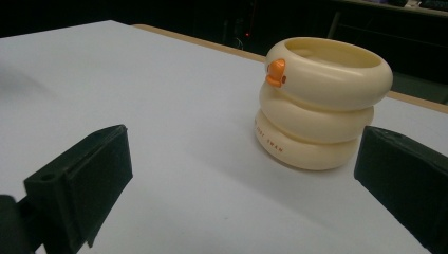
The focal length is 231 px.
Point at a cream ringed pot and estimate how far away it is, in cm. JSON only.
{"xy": [322, 100], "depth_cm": 16.9}
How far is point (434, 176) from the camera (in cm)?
6.3
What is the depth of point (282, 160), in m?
0.209
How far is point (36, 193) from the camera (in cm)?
5.2
